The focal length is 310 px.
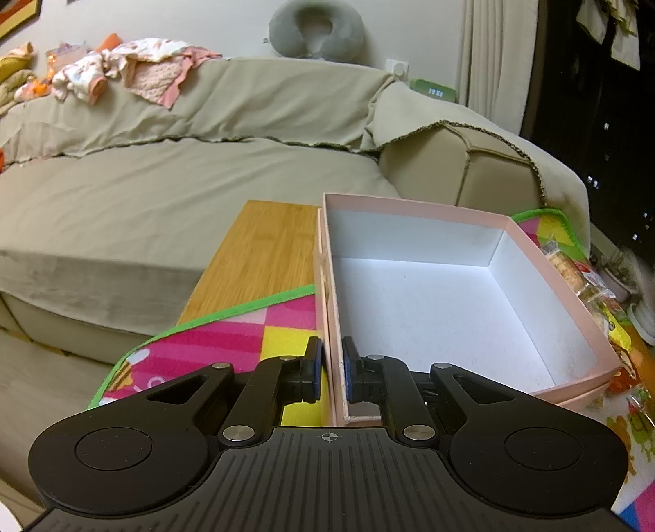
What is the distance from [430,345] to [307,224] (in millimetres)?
213

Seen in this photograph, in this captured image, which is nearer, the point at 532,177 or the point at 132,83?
the point at 532,177

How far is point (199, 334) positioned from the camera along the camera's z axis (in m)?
0.205

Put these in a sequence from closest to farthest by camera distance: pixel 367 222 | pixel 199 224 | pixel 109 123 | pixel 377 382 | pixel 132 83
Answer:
pixel 377 382 < pixel 367 222 < pixel 199 224 < pixel 132 83 < pixel 109 123

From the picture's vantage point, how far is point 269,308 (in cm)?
23.8

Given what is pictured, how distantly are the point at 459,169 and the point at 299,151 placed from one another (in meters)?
0.514

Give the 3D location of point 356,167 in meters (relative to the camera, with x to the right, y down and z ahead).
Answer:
(0.074, -0.271, 0.769)

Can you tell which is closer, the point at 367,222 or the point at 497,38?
the point at 367,222

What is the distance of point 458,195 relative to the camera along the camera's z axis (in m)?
0.395

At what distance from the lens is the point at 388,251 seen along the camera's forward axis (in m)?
0.290

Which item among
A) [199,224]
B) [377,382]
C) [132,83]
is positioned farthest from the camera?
[132,83]

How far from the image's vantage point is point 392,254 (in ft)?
0.958

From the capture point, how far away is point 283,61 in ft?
2.577

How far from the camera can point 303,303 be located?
0.814 feet

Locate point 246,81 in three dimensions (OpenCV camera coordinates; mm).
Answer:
(-256, -590, 799)

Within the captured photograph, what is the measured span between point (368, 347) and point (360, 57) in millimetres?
1127

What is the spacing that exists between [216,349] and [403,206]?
193 mm

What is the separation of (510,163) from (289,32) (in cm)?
88.1

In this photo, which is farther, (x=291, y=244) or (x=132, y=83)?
(x=132, y=83)

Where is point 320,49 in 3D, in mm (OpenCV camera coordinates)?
(-27, -762, 856)

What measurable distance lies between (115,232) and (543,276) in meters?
0.609

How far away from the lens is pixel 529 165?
0.356 meters

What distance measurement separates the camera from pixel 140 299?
456 mm
